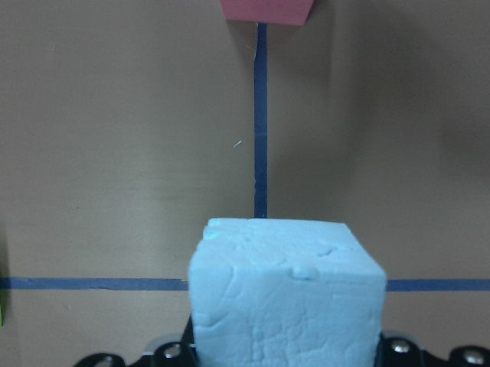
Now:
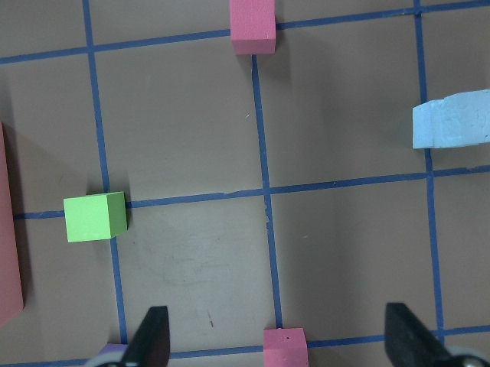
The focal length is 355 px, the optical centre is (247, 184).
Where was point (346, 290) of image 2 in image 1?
out of view
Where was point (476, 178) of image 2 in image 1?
out of view
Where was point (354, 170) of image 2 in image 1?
[425, 266]
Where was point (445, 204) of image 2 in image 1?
out of view
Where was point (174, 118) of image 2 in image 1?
[98, 134]
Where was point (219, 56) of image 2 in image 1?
[193, 20]
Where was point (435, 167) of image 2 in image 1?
out of view
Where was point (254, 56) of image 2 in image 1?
[263, 26]
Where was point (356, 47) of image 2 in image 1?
[465, 32]
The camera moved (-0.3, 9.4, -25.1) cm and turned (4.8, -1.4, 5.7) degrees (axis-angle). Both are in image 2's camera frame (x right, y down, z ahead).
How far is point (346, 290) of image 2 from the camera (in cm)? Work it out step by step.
Match in image 1: out of view, so can't triangulate
Estimated depth: about 53.1 cm
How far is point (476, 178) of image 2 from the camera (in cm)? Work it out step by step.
Match in image 1: out of view, so can't triangulate
Estimated depth: about 51.8 cm
